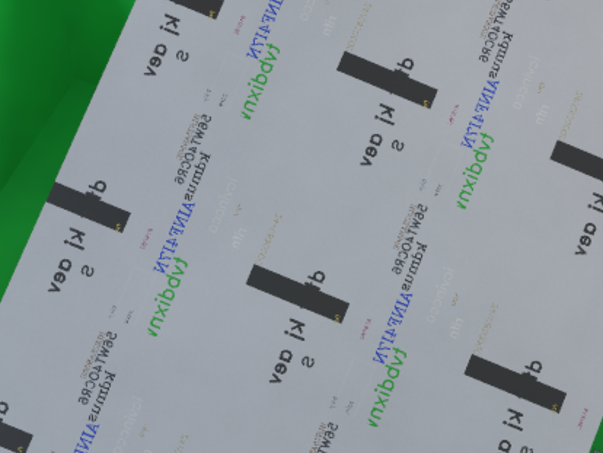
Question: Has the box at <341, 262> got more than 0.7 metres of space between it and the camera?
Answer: no

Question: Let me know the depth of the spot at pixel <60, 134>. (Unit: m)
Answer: 0.616 metres

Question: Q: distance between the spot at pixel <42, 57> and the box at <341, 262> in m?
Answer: 0.287 metres

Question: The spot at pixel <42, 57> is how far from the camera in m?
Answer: 0.584 metres

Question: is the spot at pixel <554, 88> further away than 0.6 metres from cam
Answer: no

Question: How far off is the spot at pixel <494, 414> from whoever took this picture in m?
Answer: 0.344 metres

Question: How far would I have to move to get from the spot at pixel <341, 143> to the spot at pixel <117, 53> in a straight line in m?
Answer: 0.071 metres

